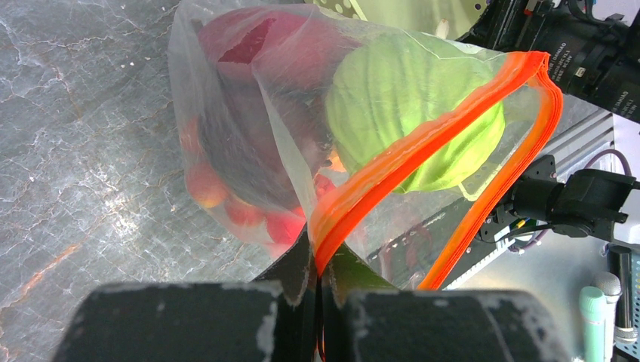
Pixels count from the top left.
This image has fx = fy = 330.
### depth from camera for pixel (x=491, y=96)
It's about 10.9cm away.

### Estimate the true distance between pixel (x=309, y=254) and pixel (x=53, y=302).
~29.9cm

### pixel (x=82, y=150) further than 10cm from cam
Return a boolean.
True

